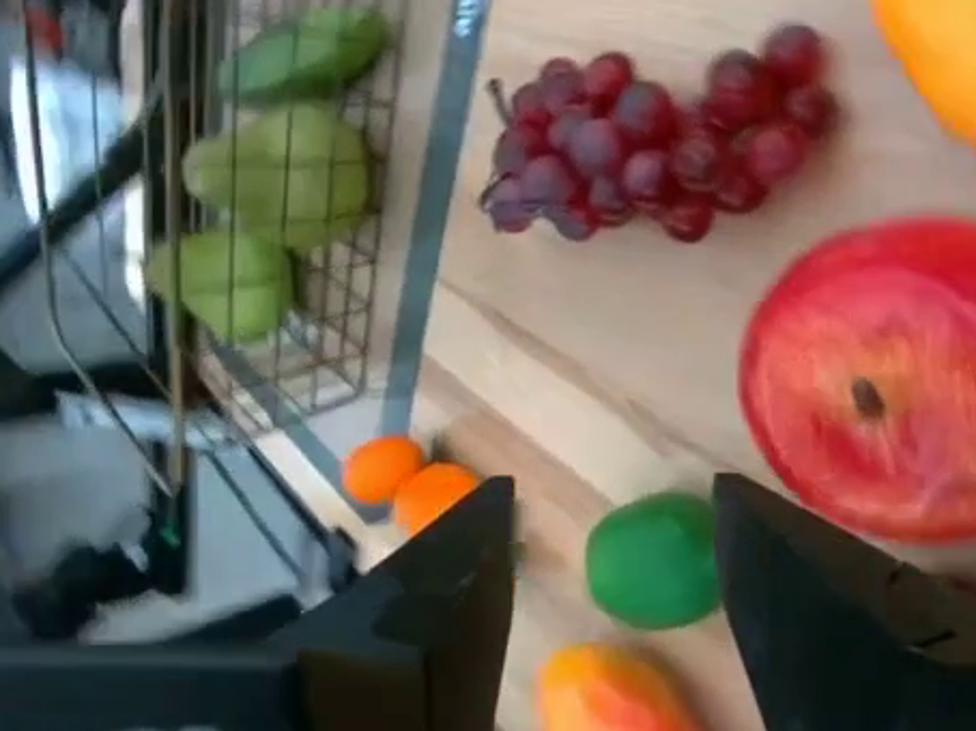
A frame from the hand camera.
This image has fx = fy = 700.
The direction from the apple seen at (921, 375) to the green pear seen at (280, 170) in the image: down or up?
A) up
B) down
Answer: A
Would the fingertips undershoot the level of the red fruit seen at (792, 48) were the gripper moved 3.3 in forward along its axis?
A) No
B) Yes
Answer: B
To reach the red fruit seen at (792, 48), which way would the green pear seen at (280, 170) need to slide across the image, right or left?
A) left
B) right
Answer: B
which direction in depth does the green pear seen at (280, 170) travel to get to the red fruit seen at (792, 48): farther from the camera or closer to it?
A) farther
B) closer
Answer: B
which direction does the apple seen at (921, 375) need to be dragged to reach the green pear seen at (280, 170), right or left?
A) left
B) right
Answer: A
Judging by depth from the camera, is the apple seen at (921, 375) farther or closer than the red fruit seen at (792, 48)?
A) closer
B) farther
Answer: A
